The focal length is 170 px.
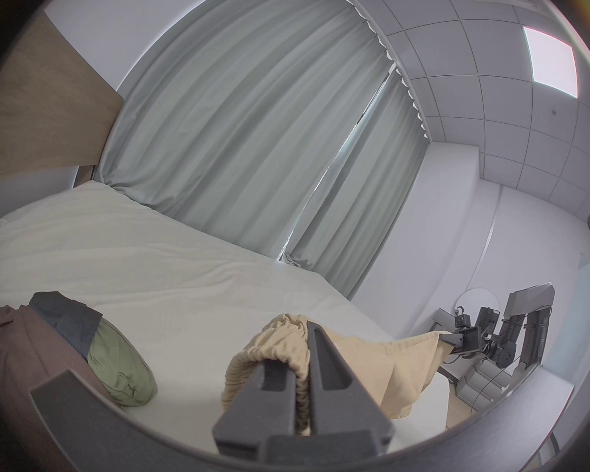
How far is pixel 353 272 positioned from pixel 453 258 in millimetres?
1321

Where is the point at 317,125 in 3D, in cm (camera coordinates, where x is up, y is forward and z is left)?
(84.9, 116.6, -17.1)

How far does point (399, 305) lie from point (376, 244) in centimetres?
82.8

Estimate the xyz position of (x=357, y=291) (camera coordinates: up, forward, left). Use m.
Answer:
(-0.758, 2.164, -0.854)

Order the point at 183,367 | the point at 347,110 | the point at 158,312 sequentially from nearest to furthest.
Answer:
the point at 183,367, the point at 158,312, the point at 347,110

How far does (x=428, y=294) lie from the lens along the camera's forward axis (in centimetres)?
168.7

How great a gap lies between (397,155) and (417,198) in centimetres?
70.9

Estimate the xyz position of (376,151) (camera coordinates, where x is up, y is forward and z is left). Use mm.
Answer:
(852, 1498, -812)

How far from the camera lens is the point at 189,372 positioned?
0.794ft

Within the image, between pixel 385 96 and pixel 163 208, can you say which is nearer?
pixel 163 208

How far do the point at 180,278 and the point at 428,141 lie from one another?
3.343 metres

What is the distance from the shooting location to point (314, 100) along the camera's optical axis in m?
1.050

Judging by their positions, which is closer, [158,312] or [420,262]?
[158,312]

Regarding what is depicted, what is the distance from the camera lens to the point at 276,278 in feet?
3.282

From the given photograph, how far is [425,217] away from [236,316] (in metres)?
2.407

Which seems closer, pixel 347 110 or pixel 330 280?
pixel 347 110

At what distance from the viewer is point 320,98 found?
42.04 inches

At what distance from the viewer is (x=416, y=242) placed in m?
1.888

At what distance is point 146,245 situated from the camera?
510 millimetres

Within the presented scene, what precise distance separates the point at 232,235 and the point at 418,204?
2316 mm

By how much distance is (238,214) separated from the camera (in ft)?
3.759

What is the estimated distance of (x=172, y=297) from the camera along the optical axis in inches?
15.51

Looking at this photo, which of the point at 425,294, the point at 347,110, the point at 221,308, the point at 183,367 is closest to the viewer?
the point at 183,367
